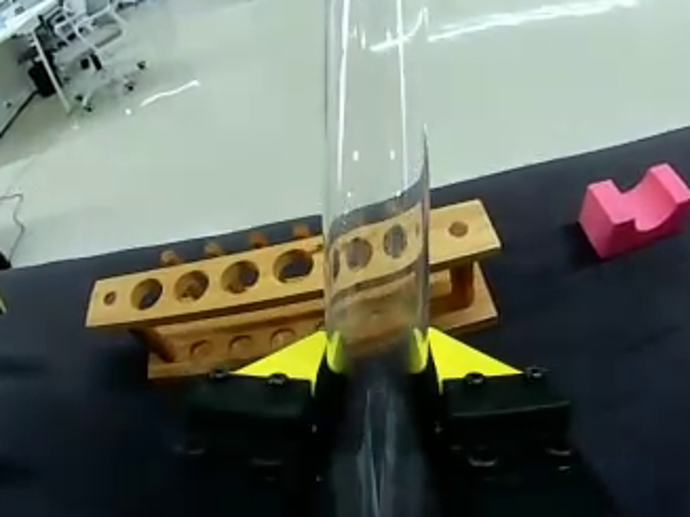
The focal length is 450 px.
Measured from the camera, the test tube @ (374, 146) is 9.7 cm away.
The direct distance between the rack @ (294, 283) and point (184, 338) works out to 12.4 cm.
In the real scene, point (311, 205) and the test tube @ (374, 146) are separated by 147.1 cm, point to point.
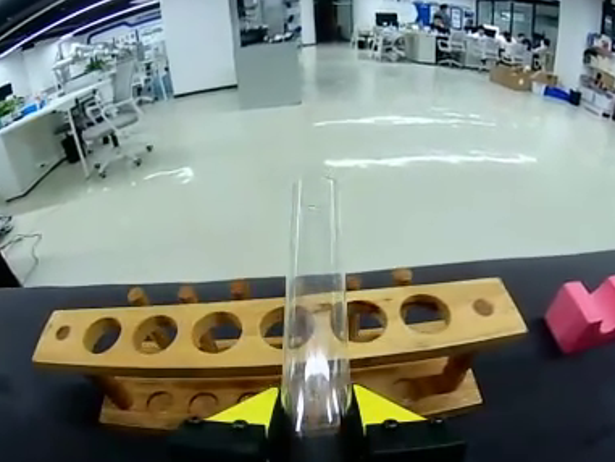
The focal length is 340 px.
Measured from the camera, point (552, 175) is 221.8 cm away.
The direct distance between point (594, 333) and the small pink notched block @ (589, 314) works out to 2.0 cm.
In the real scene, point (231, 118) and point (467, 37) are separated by 487.6 cm, point to point.
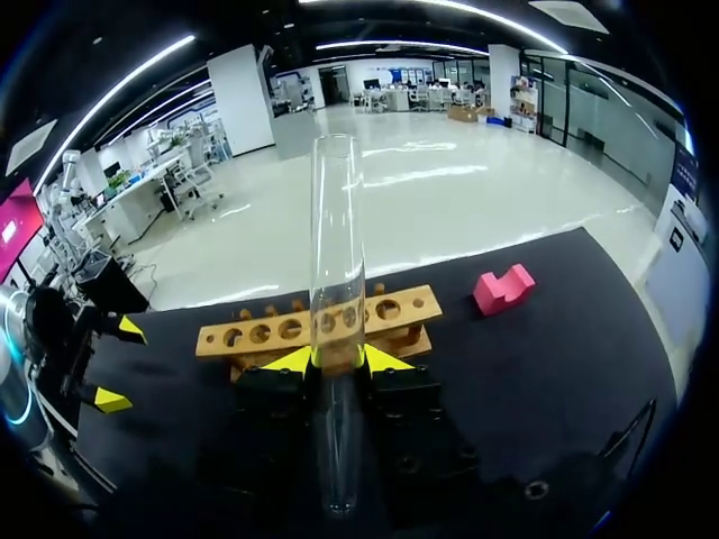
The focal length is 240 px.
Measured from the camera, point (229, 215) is 233.2 cm away.
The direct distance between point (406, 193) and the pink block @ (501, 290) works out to 207.8 cm.
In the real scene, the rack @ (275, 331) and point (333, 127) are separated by 506.5 cm, point to point.
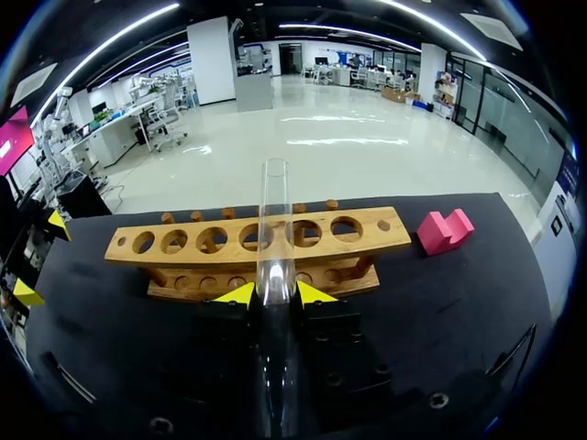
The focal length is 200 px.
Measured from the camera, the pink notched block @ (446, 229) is 16.9 cm away.
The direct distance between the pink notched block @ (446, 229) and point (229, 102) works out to 493.9 cm.
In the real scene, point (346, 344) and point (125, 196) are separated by 234.4 cm, point to point.
